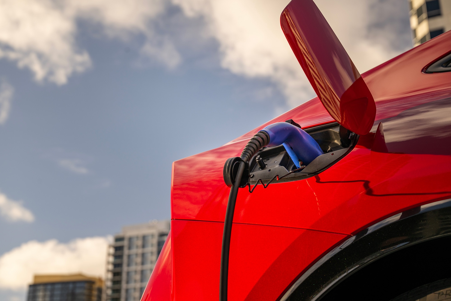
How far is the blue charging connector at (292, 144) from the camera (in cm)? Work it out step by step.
Endpoints: (266, 126), (314, 159)
Real size ≈ 16.5 cm
Size in pixels = √((314 - 266)² + (159 - 126)²) = 58 px
Focal length ≈ 340 px
Distance from the camera = focal length × real size / size in pixels = 340 × 16.5 / 58 = 96.7 cm
